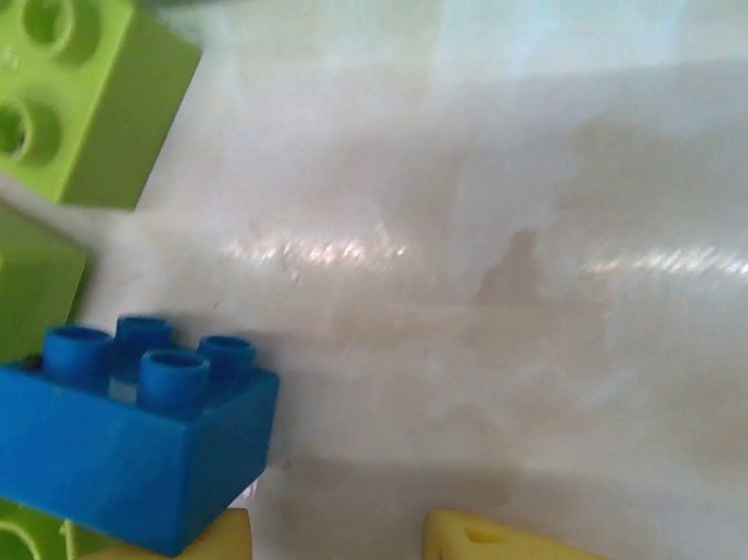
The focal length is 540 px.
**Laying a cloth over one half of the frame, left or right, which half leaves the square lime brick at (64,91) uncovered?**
right

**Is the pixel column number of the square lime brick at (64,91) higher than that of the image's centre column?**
no

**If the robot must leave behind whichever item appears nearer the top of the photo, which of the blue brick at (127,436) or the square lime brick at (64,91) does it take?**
the blue brick

